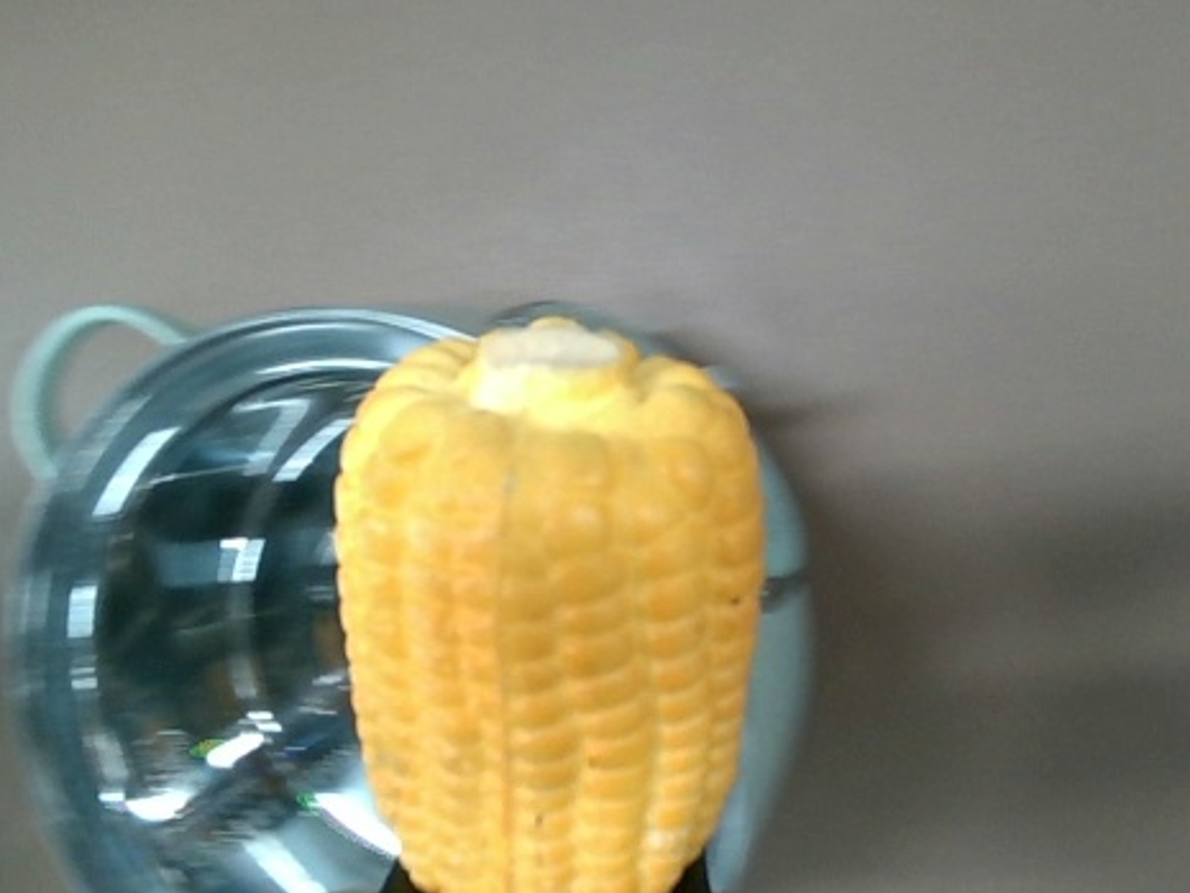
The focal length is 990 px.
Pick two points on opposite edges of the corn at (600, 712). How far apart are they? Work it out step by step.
True size ~ 4.4 cm
Edge pixels: (357, 712), (743, 712)
Size in the image = 743 - 357 = 386 px
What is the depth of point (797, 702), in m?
0.381
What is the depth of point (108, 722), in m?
0.308
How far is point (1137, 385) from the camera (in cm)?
34.1
